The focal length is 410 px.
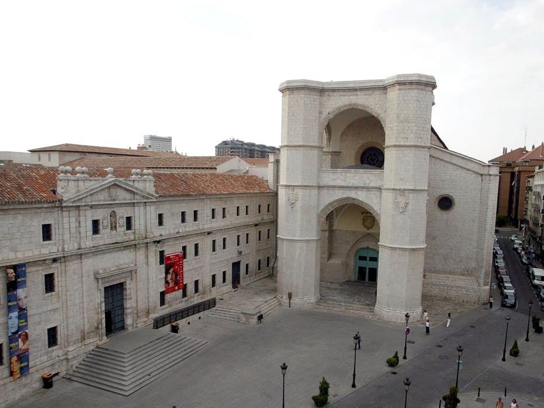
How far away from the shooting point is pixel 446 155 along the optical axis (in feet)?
109

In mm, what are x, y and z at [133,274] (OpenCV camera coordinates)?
(-8536, 4363, 26301)

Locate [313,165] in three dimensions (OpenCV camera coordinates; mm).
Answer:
(3243, -2965, 31885)

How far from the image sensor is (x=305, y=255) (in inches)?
1270

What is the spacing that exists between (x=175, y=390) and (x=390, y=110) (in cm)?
2249

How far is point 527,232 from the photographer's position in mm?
65701

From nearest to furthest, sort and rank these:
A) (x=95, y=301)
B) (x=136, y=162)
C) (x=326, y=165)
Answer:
(x=95, y=301) → (x=326, y=165) → (x=136, y=162)

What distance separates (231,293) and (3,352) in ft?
57.8

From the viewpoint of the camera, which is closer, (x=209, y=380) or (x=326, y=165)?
(x=209, y=380)

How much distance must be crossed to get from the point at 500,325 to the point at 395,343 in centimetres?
918

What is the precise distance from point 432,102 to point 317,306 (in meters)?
17.7

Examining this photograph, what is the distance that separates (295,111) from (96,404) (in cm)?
2256

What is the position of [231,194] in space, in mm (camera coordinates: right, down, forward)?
(-3327, -752, 34486)

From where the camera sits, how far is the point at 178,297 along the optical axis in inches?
1185

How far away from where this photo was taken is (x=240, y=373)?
2263 cm

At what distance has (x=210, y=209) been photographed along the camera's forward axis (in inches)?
1287

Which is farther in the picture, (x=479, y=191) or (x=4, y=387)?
(x=479, y=191)

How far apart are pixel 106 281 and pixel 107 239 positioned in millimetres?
2441

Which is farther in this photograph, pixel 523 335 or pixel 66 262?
pixel 523 335

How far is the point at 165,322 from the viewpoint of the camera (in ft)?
91.0

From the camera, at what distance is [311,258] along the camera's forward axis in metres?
32.4

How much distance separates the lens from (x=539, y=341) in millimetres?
26478

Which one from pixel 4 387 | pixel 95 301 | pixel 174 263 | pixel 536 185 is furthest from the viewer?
pixel 536 185
